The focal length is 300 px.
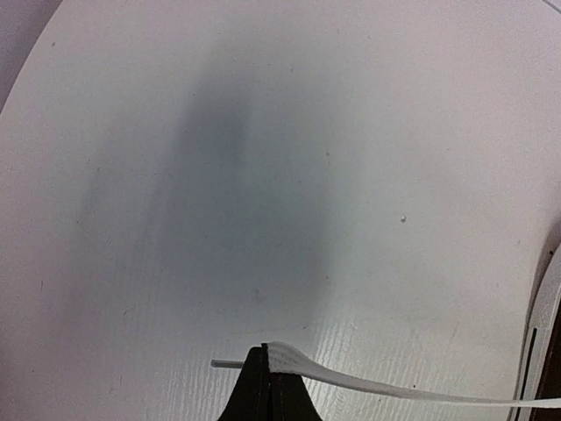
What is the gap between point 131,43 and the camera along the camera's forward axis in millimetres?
195

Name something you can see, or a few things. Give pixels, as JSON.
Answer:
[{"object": "white lace", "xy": [377, 386]}]

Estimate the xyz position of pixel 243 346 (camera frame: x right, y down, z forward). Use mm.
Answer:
(-17, 81, 159)

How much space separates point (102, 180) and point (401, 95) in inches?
8.45

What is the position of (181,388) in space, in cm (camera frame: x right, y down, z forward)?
(-5.6, 11.2, 15.3)

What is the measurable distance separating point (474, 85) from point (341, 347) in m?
0.228

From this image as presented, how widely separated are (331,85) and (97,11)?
0.224m

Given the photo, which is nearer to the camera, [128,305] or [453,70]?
[128,305]

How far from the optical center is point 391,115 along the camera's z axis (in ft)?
0.616

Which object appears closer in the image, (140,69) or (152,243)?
(152,243)

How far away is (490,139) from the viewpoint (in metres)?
0.188

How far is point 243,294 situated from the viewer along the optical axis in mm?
165

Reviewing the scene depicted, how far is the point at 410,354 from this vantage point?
0.160 meters

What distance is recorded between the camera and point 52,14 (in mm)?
204

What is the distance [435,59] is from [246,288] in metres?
0.226

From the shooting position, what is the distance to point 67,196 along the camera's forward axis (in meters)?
0.172

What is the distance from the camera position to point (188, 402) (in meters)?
0.152
